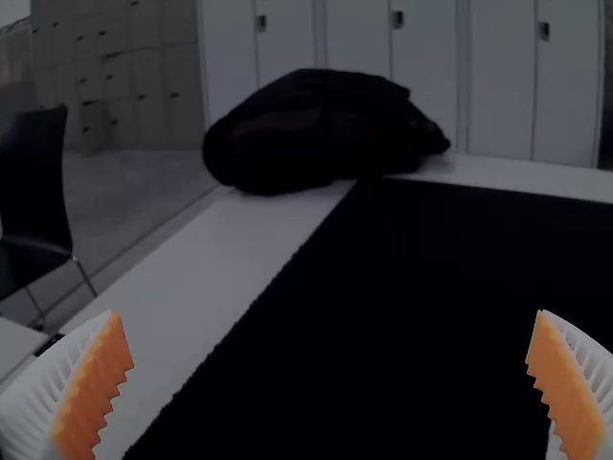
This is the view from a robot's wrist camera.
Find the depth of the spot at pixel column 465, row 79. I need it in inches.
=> 133.5 inches from the camera.
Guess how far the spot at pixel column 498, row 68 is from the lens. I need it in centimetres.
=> 328.9 centimetres or so.
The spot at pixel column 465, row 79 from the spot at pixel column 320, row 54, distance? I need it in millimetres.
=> Approximately 1057 millimetres.
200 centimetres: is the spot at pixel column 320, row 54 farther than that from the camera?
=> yes
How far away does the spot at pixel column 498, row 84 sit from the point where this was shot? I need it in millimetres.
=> 3340 millimetres from the camera.
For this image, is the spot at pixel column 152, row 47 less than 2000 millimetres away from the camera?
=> no
